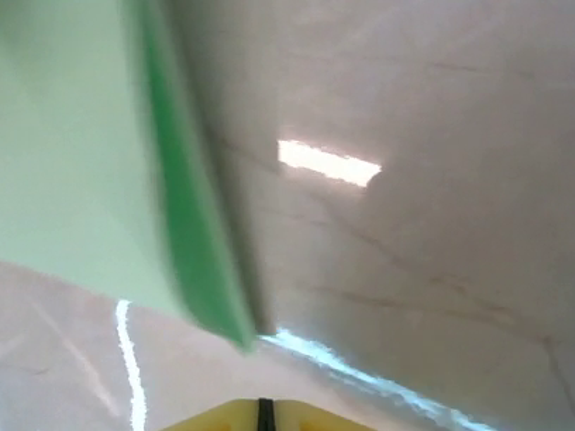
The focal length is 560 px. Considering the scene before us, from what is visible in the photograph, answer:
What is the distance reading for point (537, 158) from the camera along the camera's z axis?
6.6 cm

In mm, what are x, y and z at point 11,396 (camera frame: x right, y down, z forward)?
(-97, 64, 188)

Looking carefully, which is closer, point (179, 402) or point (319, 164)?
point (319, 164)

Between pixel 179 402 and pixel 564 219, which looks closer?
pixel 564 219

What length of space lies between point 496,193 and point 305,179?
27 mm

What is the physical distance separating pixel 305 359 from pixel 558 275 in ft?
0.155

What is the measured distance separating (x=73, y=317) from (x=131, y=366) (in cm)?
2.1

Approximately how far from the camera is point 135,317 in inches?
4.91

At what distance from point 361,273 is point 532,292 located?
0.024 m

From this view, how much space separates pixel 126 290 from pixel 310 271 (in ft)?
0.168

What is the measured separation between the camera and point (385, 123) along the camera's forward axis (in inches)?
2.89

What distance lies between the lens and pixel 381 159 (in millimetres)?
76

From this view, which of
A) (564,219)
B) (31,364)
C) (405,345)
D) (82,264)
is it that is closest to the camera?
(564,219)

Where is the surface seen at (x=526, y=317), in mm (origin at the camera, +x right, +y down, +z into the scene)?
(32, 14, 75)

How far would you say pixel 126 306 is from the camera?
0.411 feet

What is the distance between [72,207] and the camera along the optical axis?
0.391 feet

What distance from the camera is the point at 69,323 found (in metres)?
0.143

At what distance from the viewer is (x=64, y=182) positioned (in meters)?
0.117

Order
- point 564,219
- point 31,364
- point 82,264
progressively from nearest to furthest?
point 564,219 < point 82,264 < point 31,364

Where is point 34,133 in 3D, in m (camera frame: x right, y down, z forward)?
(-0.054, -0.018, 0.115)

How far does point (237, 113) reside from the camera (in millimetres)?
85

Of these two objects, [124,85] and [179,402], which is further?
[179,402]
